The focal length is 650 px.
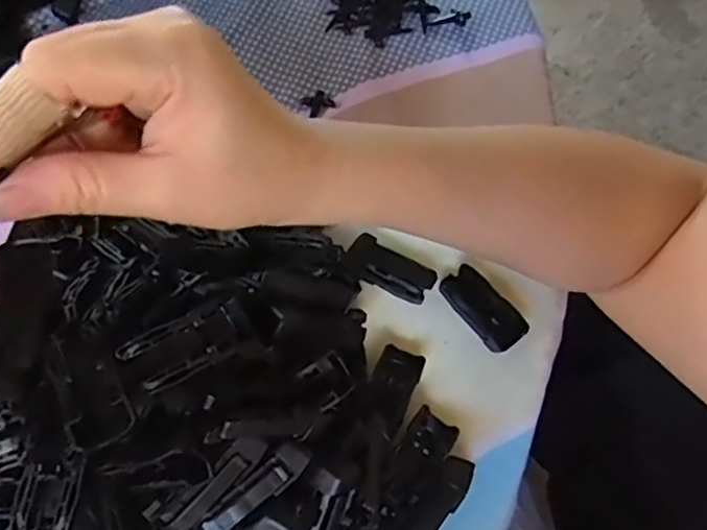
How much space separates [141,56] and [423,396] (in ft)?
0.646

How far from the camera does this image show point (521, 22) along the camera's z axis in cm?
43.5

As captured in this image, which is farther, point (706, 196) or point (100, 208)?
point (706, 196)

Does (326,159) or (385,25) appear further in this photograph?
(385,25)

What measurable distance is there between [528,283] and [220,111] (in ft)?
0.619

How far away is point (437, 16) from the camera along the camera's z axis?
43.2 centimetres

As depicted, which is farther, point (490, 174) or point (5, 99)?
point (490, 174)

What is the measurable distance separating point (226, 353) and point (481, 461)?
134 mm

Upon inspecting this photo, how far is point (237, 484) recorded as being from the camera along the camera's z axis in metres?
0.236

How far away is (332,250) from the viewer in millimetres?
313

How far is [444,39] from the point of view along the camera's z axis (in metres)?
0.424

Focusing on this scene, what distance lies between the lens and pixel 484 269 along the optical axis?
1.067 feet

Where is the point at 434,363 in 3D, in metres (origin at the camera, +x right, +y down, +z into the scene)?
(0.040, 0.048, 0.317)

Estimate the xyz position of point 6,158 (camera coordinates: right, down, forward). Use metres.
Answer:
(-0.103, -0.032, 0.194)

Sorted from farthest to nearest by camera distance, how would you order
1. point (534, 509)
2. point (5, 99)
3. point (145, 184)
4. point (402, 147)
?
1. point (534, 509)
2. point (402, 147)
3. point (145, 184)
4. point (5, 99)

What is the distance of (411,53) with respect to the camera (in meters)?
0.418

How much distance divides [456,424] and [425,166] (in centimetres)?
12.4

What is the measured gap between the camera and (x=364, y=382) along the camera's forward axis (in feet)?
0.960

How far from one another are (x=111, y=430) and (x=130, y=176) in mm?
84

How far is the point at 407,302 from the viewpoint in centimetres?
33.0

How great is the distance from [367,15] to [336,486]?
0.314 metres

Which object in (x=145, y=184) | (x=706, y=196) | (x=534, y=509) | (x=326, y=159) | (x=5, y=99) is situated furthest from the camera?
(x=534, y=509)

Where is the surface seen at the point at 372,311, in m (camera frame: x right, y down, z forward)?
(0.010, 0.024, 0.329)
